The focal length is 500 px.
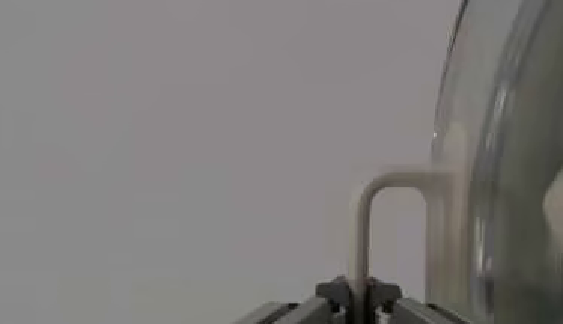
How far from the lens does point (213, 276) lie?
50.5 cm

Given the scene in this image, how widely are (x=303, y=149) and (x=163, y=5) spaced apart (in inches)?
8.41

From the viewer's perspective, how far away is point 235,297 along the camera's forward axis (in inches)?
19.78

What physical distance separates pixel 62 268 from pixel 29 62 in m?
0.215

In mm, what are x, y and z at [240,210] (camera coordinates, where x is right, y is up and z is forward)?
(-41, -50, 512)

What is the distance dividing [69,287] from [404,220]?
34.1 cm

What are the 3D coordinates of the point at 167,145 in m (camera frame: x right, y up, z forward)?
(-0.115, 0.016, 0.522)

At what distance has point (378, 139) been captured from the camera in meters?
0.521

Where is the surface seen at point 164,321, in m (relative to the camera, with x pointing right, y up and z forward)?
(-0.114, -0.159, 0.500)

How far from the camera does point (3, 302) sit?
50.3 centimetres

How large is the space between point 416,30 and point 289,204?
0.763 feet

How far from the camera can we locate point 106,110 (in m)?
0.528

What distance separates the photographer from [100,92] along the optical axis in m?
0.531

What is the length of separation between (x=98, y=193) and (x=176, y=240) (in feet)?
0.301

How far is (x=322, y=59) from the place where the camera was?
532mm

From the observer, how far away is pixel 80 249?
0.510 m

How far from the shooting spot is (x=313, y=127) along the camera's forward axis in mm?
523

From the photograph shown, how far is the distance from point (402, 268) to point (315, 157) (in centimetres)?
14.6
